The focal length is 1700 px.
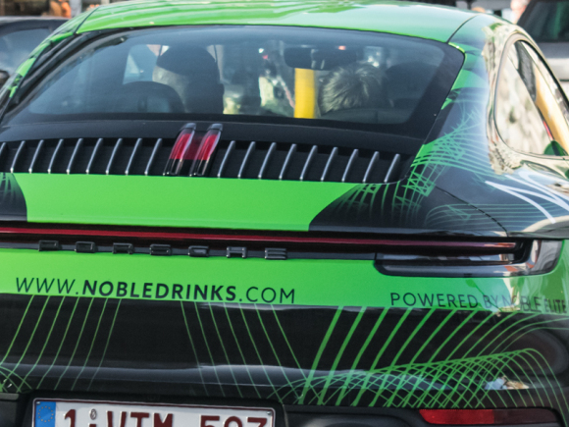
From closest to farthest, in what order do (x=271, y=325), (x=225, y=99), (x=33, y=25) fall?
(x=271, y=325) < (x=225, y=99) < (x=33, y=25)

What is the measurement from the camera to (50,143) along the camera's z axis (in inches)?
155

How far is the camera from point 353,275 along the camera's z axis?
3.58m

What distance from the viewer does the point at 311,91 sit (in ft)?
13.9

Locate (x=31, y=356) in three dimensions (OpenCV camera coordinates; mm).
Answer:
(-544, 308, 3661)

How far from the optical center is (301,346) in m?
3.57

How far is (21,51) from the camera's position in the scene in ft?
49.2

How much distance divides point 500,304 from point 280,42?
3.86 feet

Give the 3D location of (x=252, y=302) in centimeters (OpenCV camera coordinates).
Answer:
(-7, 19, 357)

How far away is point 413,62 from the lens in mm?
4383

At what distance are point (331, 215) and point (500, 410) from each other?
0.55 metres

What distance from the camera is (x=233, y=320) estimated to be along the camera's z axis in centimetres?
358

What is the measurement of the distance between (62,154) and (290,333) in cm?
72

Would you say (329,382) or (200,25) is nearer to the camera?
(329,382)

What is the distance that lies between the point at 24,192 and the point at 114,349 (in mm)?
412

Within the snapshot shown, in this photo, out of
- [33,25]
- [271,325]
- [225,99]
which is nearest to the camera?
[271,325]

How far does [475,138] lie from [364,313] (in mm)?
671

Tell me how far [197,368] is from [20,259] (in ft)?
1.50

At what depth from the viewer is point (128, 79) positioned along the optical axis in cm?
438

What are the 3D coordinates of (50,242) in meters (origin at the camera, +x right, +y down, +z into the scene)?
(-0.51, 0.06, 3.68)

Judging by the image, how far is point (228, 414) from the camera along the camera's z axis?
3634 mm

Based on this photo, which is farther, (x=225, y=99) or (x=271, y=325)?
(x=225, y=99)
